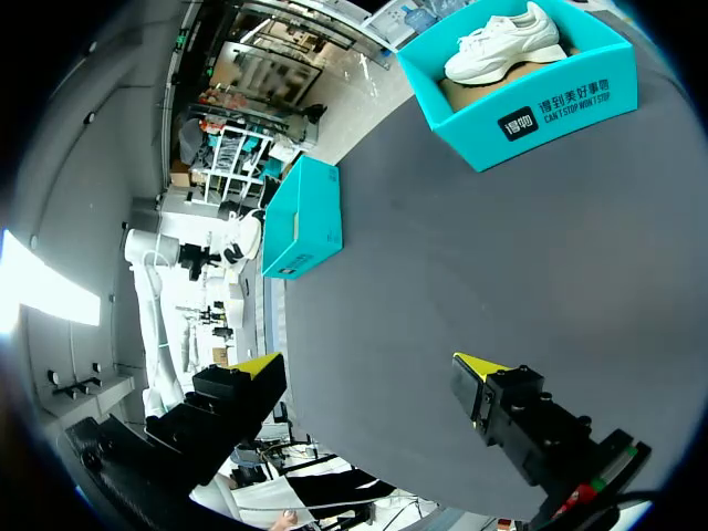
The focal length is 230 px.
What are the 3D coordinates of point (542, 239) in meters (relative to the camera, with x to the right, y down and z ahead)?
(0.246, -0.047, 0.261)

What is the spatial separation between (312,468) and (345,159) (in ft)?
11.099

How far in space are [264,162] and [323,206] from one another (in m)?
3.710

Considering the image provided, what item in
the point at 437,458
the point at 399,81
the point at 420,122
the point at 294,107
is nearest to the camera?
the point at 437,458

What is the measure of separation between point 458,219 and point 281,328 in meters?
0.915

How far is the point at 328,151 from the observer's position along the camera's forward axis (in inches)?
102.08

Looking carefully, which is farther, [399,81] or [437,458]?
[399,81]

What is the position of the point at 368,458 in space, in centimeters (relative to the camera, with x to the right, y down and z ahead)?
(0.0, 50.1, 48.0)

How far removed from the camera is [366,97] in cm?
208.8

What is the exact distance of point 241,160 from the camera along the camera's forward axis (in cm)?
318.5

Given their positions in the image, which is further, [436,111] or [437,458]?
[437,458]

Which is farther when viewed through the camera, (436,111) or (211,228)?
(211,228)

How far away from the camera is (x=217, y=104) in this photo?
1.991 metres

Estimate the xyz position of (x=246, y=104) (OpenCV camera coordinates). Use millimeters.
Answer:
(-1746, -2389, 2312)

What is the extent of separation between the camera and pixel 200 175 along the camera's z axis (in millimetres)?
3326

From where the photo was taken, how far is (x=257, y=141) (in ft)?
9.090

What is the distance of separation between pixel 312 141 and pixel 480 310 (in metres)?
3.373

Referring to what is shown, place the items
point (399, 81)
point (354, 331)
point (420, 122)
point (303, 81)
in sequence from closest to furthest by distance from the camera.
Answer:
1. point (420, 122)
2. point (354, 331)
3. point (399, 81)
4. point (303, 81)

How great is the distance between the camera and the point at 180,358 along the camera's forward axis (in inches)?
44.39

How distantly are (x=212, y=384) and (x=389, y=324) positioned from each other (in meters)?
0.437

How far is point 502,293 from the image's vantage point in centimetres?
30.5

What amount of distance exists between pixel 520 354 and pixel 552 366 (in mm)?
56

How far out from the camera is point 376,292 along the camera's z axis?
0.524 meters
